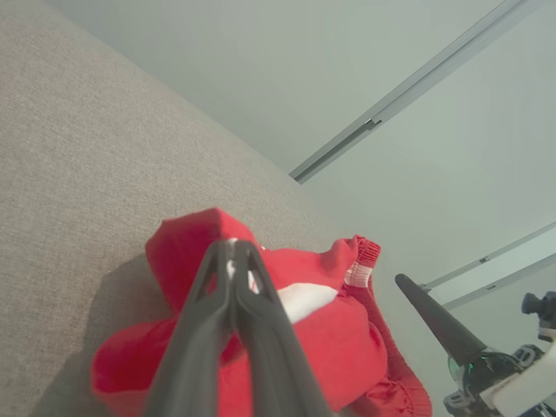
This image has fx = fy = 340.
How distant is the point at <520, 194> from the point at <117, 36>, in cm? roughly 116.5 cm
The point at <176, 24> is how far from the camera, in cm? 56.0 cm.
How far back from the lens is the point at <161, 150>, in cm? Maybe 26.5 cm.
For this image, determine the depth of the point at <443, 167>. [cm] About 95.7 cm.
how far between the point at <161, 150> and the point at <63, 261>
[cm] My estimate is 13.8 cm.
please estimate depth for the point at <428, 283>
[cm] Approximately 135.7 cm.
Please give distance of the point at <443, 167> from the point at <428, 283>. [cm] Roughly 57.9 cm in a straight line.
